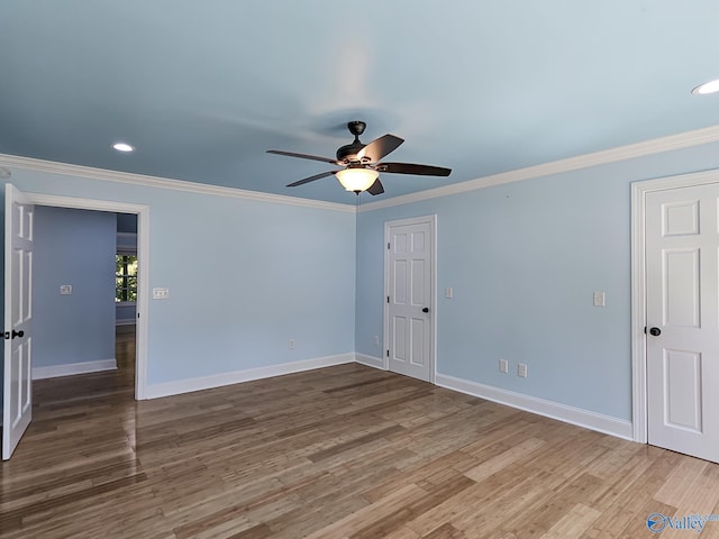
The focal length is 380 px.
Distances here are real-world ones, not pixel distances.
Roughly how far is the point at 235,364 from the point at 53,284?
2731 millimetres

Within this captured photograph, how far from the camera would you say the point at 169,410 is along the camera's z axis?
3922mm

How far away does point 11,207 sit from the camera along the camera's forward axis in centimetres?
292

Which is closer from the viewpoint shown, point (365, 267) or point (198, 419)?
point (198, 419)

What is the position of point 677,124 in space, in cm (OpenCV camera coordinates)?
(226, -103, 272)

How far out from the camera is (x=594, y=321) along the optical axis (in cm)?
345

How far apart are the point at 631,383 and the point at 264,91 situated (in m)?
3.62

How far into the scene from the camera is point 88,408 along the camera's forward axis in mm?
3982

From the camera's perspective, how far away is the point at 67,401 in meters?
4.18

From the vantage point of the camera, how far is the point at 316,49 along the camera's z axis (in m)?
1.82

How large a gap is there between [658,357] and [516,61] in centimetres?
269

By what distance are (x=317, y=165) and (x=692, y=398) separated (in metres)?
3.68

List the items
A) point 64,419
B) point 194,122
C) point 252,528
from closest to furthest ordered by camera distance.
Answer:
point 252,528 → point 194,122 → point 64,419

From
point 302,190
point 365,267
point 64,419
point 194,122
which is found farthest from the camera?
point 365,267

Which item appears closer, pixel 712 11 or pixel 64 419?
pixel 712 11

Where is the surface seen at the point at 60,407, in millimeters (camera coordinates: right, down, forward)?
(-3126, 1437, 4000)

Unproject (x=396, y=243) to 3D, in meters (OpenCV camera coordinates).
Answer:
(0.52, -0.37, 5.43)

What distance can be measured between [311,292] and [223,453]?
286cm

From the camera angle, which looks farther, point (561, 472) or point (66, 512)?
point (561, 472)

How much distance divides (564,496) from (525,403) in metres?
1.56

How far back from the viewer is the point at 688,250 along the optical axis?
297 cm

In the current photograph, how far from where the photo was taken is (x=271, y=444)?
3.15 meters

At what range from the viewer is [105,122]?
271cm
